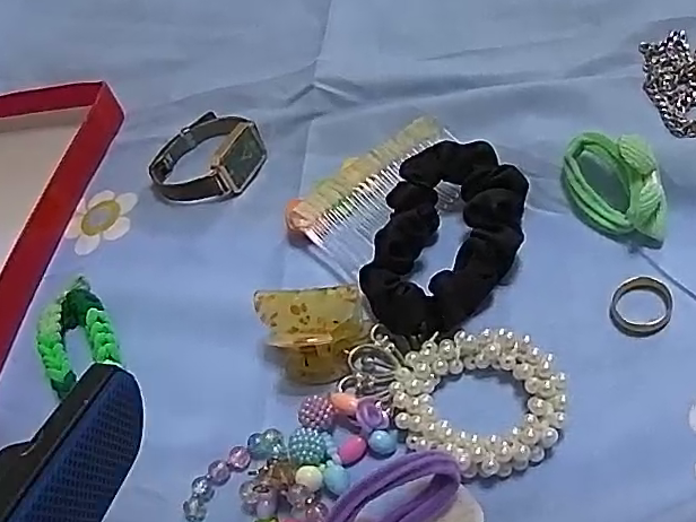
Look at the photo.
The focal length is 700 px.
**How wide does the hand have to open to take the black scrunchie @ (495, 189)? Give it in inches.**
2.1 in

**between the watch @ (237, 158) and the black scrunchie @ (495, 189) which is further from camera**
the watch

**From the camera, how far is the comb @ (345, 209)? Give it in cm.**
31.4 cm

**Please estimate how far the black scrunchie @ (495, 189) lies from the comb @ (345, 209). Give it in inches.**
2.8 in

